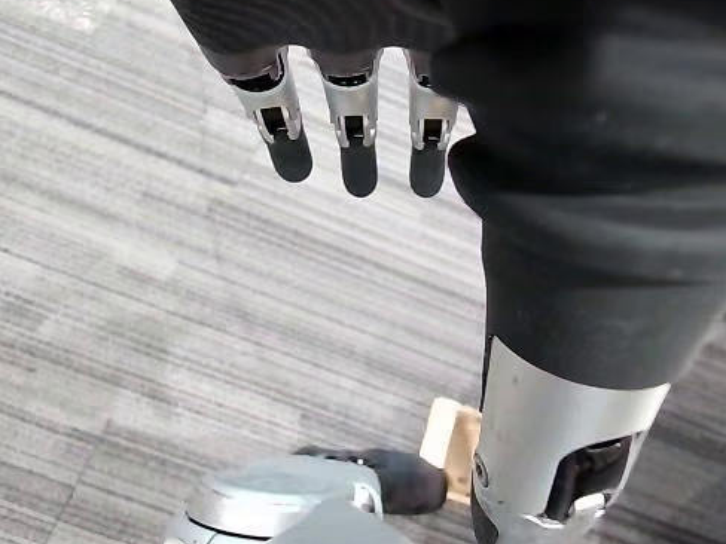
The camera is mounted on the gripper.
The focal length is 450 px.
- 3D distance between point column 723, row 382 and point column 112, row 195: 35 inches
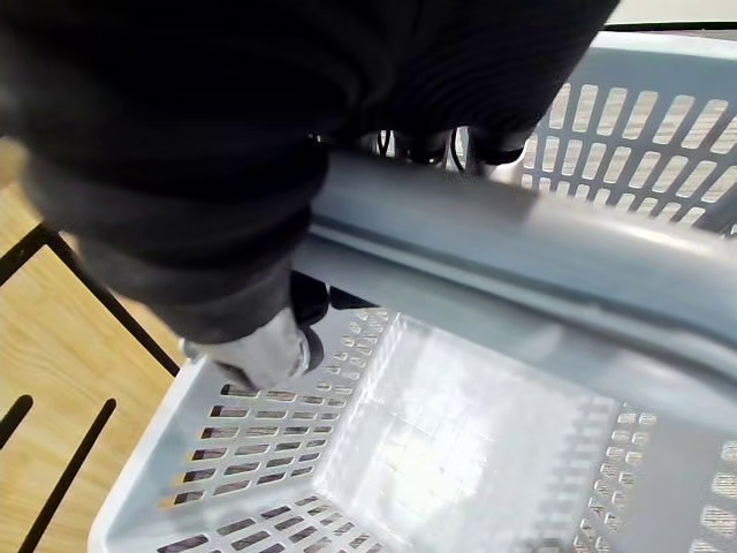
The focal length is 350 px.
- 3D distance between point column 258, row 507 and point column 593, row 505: 10 inches
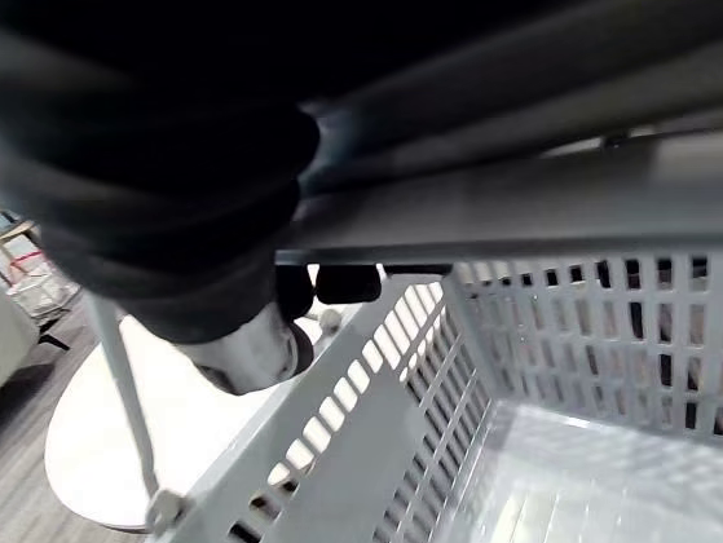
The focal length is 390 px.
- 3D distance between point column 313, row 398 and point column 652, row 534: 9 inches
